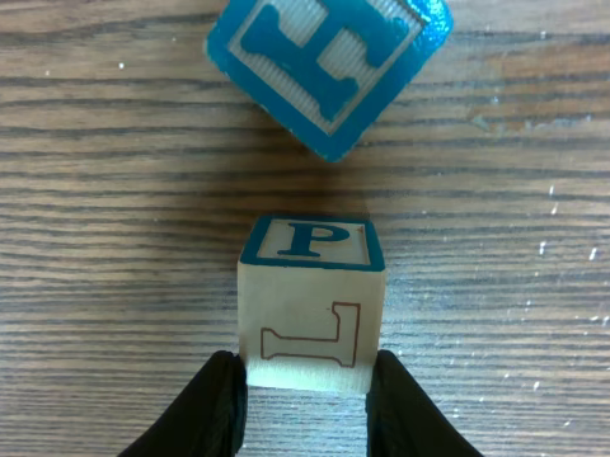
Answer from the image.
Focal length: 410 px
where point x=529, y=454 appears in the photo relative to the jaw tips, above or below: below
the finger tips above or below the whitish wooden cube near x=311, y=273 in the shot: below
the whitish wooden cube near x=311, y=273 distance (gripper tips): 29 millimetres
